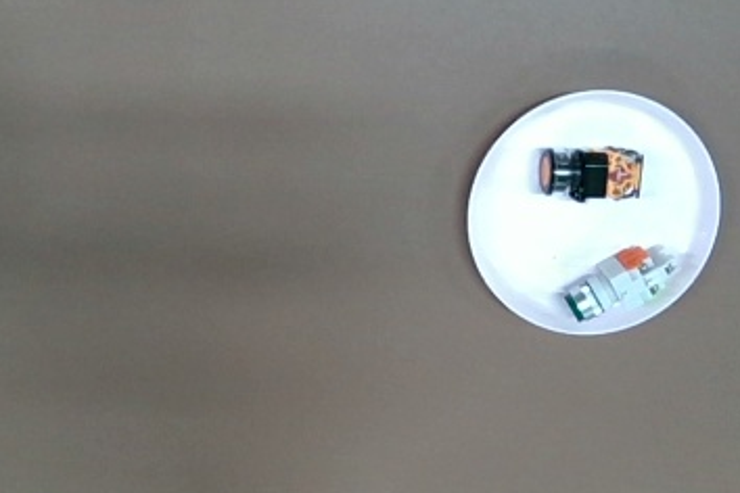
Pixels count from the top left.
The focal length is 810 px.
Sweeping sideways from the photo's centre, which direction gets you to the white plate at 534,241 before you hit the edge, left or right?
right
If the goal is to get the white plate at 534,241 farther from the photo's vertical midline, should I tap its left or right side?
left
